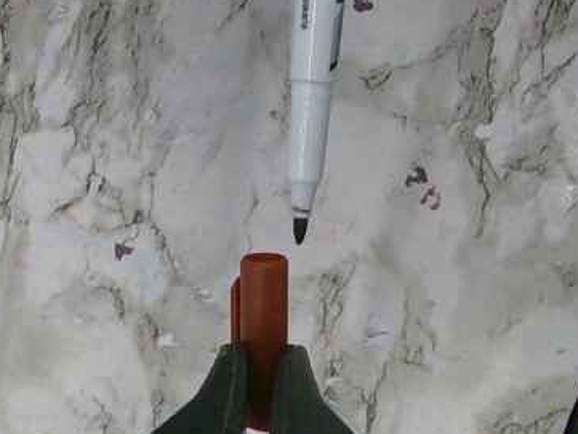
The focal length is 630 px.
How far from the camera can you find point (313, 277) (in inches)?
10.80

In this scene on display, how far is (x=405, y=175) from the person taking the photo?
27.2 cm

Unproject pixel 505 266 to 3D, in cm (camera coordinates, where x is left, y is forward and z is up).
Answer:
(-9.1, 26.2, -2.1)

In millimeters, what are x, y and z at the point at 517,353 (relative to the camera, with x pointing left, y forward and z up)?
(-97, 259, -57)

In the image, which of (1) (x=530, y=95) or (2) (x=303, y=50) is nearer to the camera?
(2) (x=303, y=50)

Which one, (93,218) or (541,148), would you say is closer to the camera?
(541,148)

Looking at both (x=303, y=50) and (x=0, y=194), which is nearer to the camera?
(x=303, y=50)

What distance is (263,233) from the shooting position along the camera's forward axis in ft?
0.916

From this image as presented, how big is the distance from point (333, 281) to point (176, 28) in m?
0.134

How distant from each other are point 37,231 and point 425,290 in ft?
0.591

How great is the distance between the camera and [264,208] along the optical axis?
0.280 m

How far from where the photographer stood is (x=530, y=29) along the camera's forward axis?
0.882 ft

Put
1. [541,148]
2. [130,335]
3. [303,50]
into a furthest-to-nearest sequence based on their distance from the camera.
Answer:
[130,335], [541,148], [303,50]

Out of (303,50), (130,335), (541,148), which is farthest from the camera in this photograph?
(130,335)

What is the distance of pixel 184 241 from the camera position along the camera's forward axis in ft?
0.933

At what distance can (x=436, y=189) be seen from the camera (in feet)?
0.884

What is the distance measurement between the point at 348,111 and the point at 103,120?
4.42 inches

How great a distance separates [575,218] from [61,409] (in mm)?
245

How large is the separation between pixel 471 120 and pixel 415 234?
0.175 feet

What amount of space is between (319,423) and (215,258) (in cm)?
19.2

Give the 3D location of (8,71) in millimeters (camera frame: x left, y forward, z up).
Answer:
(132, 304, 68)

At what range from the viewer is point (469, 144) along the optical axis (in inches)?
10.58

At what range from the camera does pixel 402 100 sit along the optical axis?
275 millimetres
